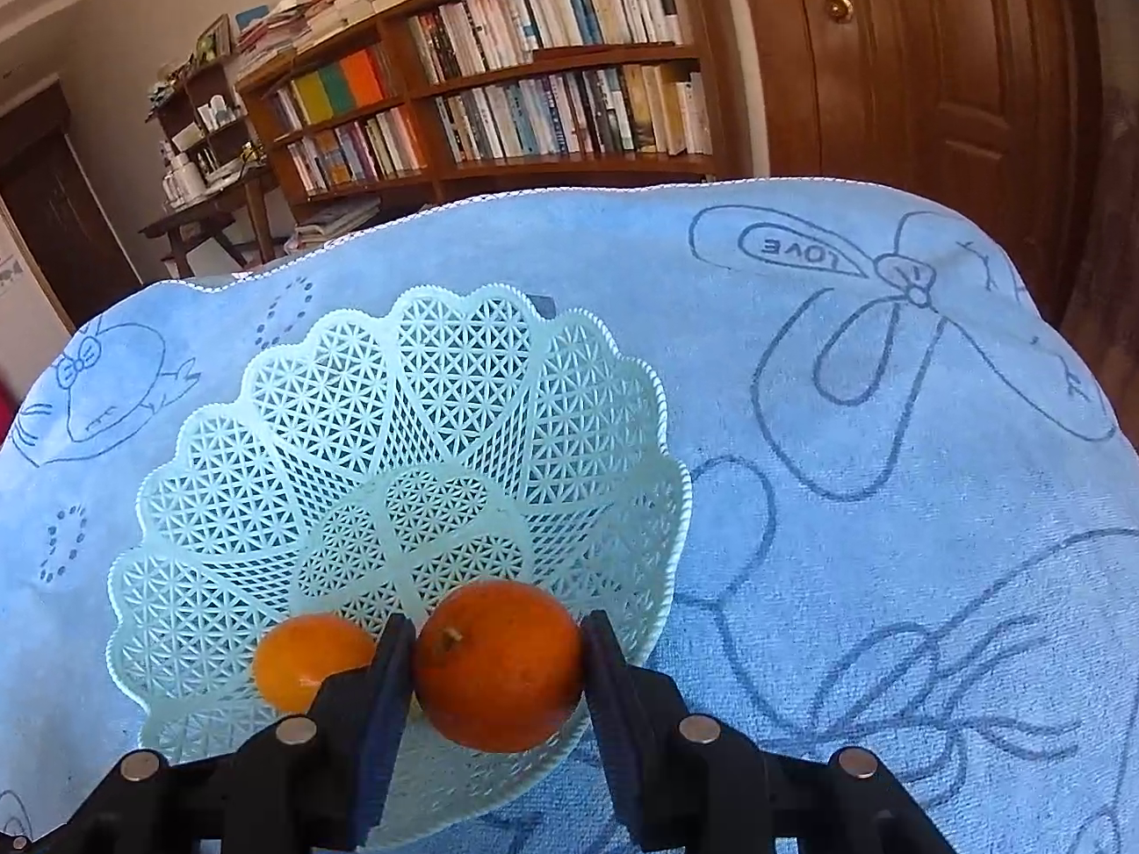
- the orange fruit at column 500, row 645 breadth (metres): 0.034
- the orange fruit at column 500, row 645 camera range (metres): 0.102
